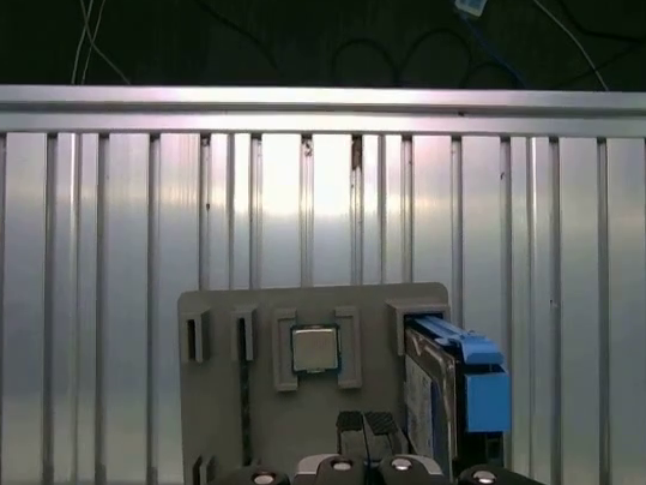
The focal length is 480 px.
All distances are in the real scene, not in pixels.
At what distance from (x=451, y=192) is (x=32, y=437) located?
0.379 metres

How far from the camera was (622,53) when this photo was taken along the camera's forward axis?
4.081 feet

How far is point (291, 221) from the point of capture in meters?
0.376

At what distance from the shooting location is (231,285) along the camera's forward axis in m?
0.374

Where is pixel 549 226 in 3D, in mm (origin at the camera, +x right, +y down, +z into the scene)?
(183, -13, 379)

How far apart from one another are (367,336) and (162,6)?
119.9 cm

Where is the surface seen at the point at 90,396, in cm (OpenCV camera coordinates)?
(-18.0, 12.0, 36.7)

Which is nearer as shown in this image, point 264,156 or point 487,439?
point 487,439

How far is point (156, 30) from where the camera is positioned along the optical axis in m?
1.236

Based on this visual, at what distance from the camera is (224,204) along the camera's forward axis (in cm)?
37.6

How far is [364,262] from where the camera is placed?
374mm

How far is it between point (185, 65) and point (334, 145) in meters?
1.002

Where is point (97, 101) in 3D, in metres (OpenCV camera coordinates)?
(-0.177, -0.110, 0.375)

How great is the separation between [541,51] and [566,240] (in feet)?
3.511

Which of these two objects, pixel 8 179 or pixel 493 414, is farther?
pixel 8 179

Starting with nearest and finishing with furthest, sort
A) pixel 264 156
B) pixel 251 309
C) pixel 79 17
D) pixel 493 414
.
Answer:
pixel 493 414, pixel 251 309, pixel 264 156, pixel 79 17

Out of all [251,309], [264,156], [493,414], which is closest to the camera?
[493,414]

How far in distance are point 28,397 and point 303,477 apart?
0.341m

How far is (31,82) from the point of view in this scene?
1.238 meters

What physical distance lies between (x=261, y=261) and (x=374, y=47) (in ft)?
3.360

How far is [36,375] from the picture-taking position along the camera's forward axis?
367 millimetres

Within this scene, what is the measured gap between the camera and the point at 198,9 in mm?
1238
